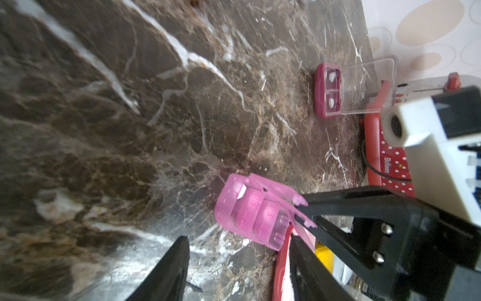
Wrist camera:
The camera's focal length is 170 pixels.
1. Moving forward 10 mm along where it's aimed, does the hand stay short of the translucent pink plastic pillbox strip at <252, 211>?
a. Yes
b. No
a.
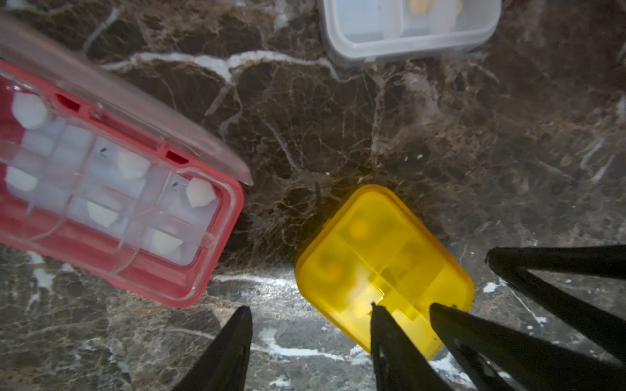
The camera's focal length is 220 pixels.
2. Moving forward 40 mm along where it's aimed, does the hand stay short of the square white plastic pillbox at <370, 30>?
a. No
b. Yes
b.
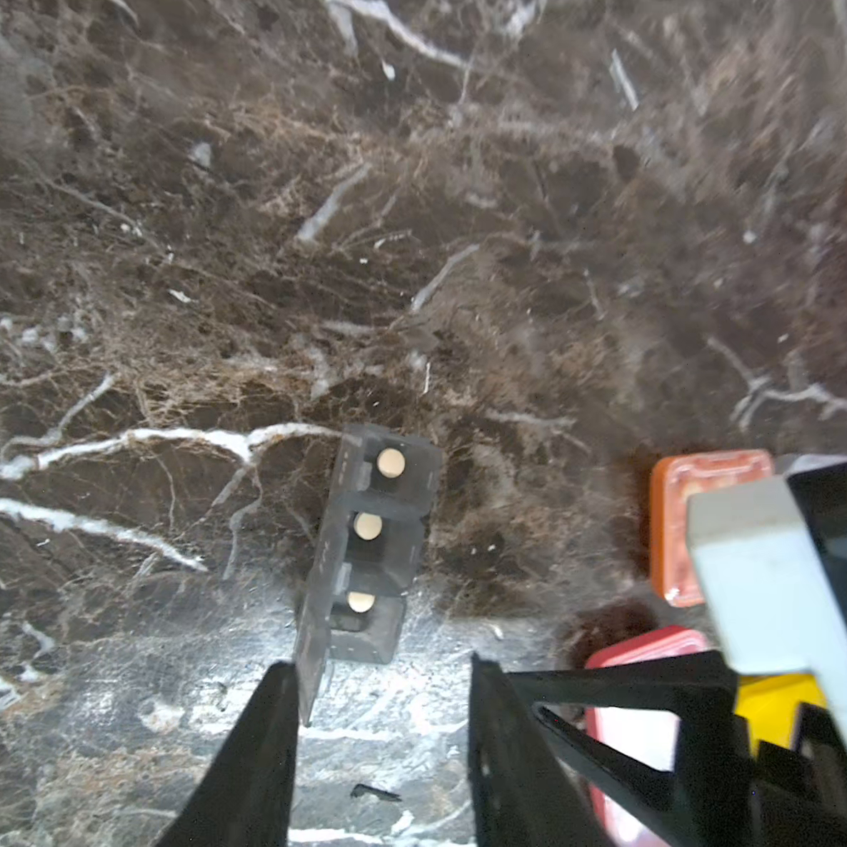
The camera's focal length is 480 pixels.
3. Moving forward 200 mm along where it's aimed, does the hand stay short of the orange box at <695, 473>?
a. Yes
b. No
b.
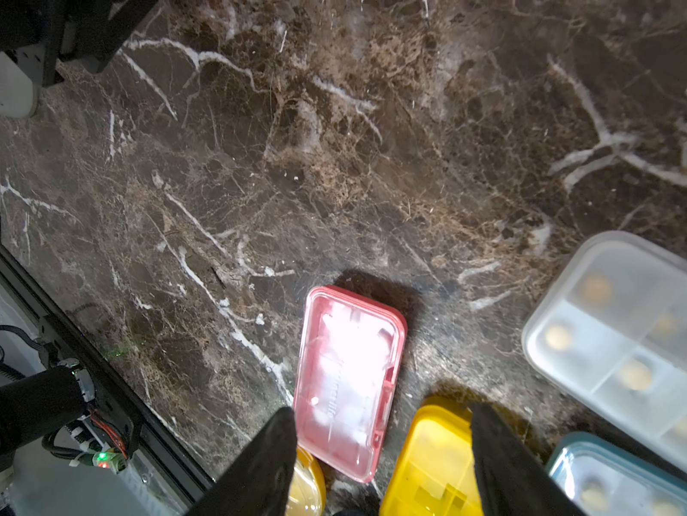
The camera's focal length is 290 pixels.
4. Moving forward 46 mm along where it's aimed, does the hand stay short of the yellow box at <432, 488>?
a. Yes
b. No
b.
